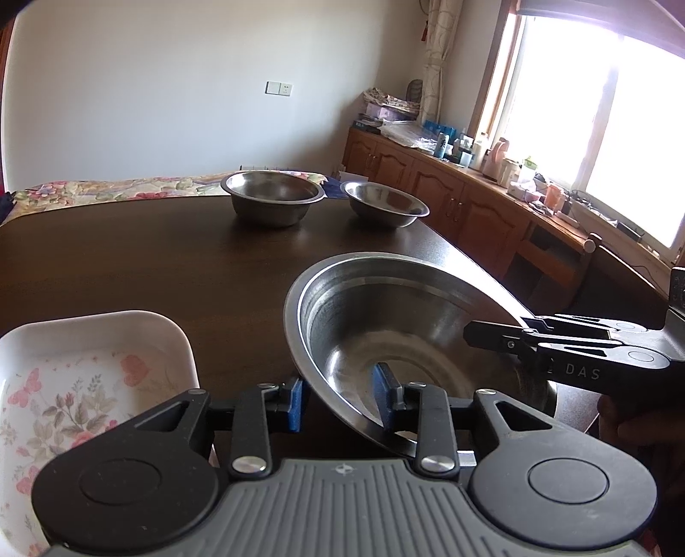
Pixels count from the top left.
Check which of the surface at column 309, row 97 and the surface at column 601, row 255 is farther from the camera.
Answer: The surface at column 309, row 97.
How much distance separates the camera from the surface at column 417, row 58?
Answer: 6.1 ft.
Range to the surface at column 421, row 177?
Answer: 5.2 ft.
Give me the range from the camera to the surface at column 346, row 363.
Answer: 0.7 ft.
